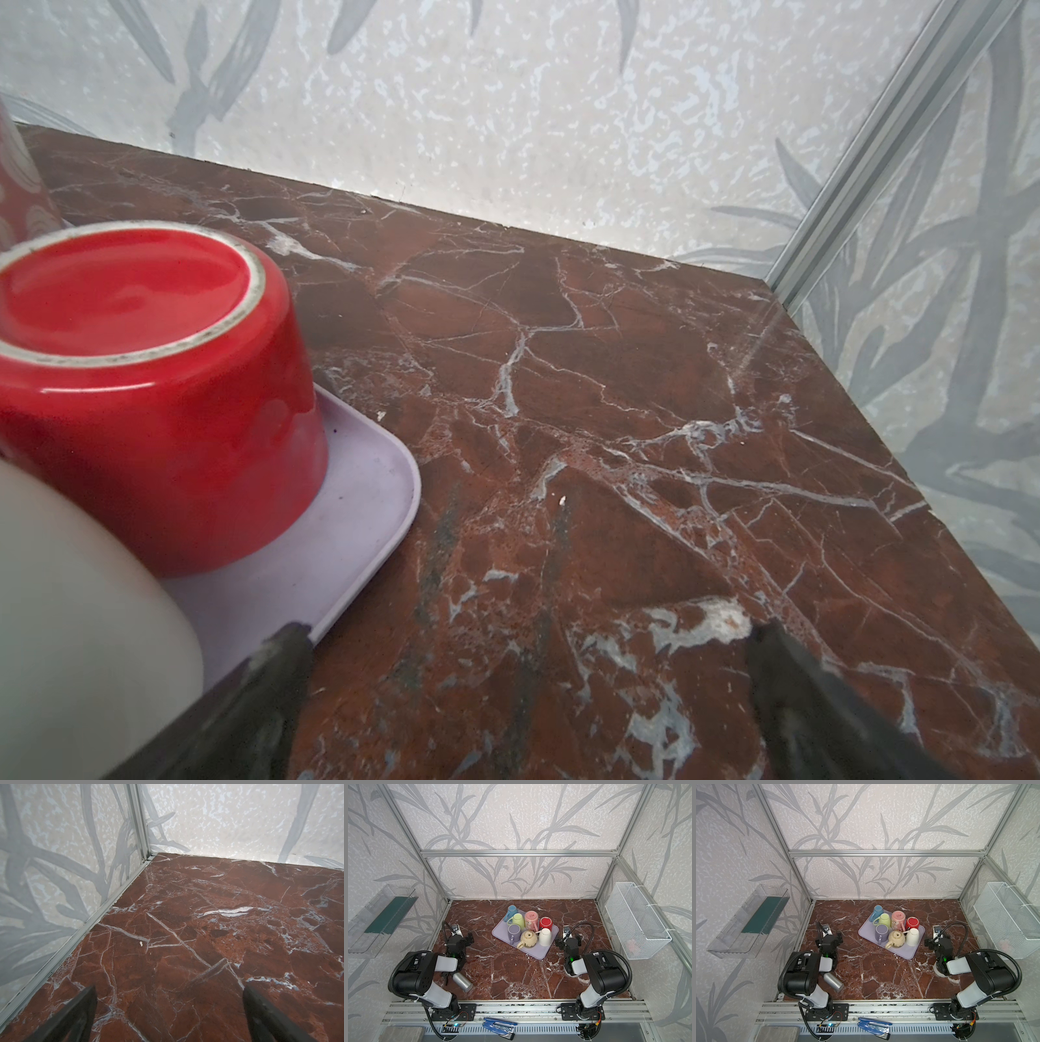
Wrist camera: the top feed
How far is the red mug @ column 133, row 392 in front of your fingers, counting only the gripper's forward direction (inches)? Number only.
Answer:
1.5
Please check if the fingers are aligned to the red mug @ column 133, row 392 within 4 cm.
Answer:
no
